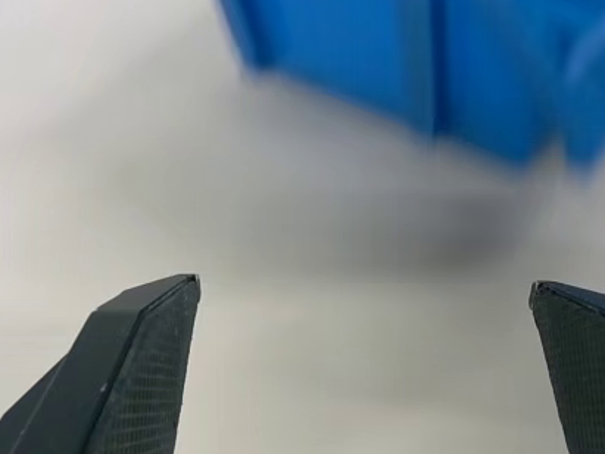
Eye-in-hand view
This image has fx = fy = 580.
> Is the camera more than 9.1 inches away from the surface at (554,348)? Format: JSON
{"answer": false}
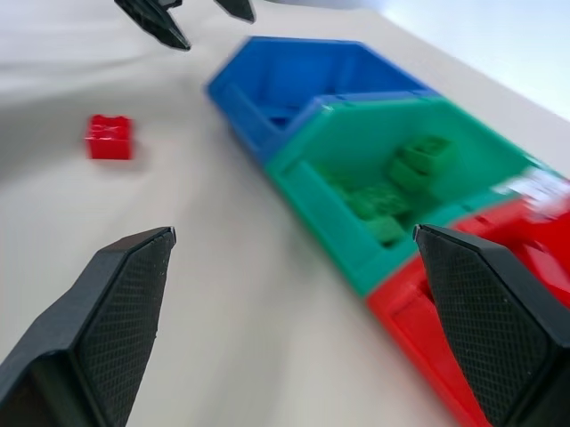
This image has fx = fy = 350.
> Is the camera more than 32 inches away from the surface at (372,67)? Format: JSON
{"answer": false}
